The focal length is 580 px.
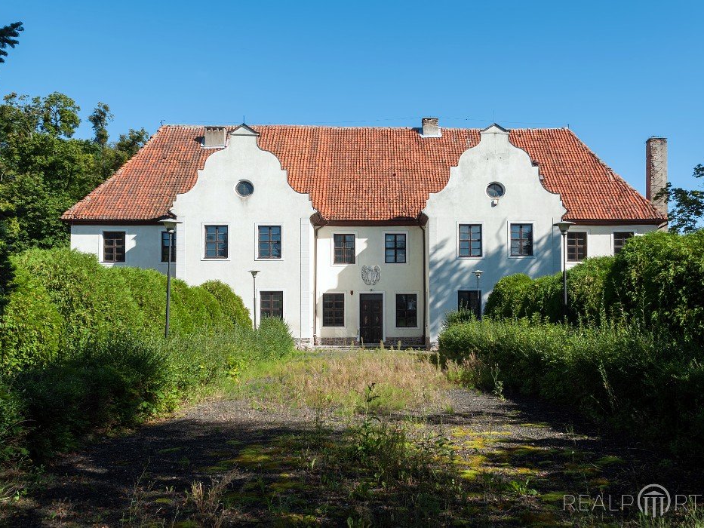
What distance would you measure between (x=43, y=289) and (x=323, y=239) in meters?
19.8

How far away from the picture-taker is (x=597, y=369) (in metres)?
8.48

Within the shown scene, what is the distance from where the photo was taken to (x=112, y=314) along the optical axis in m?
12.0

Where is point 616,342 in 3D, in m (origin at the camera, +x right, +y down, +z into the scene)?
(3.89, 1.16, 8.44)

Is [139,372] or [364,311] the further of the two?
[364,311]

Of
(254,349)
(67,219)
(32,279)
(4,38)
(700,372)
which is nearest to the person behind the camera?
(4,38)

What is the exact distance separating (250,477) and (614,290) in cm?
864

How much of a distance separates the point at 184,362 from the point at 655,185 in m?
30.4

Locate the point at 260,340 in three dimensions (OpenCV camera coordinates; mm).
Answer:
(-2819, 2369, 17936)

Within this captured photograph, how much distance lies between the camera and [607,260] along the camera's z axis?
51.5 feet

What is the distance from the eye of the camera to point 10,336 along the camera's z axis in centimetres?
829

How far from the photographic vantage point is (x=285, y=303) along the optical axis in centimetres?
2693

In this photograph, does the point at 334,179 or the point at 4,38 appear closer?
the point at 4,38

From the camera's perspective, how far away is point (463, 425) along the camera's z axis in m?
8.41

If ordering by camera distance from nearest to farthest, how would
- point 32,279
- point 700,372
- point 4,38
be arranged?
point 4,38, point 700,372, point 32,279

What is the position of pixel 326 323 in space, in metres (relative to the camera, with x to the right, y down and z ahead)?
(-1.26, 2.95, 28.51)

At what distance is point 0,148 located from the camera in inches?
1467

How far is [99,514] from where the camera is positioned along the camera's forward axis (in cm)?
488

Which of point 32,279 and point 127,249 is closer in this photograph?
point 32,279

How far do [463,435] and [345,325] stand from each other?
68.3 ft

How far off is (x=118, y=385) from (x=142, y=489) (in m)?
3.23

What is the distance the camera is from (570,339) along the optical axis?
9913mm

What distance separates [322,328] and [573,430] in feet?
69.4
